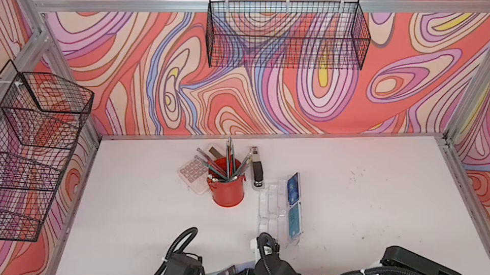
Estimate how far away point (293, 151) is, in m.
1.227
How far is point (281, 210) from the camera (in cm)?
96.8
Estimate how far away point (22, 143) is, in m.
0.835
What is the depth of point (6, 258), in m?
0.838
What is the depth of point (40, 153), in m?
0.954
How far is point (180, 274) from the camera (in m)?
0.681
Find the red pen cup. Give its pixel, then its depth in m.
(226, 178), 1.042 m
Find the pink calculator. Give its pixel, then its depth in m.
(195, 171), 1.124 m
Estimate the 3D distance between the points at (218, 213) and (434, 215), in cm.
61.1
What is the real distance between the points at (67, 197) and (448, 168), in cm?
116.7
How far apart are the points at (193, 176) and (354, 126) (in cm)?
57.3
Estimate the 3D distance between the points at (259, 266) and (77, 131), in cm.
48.4
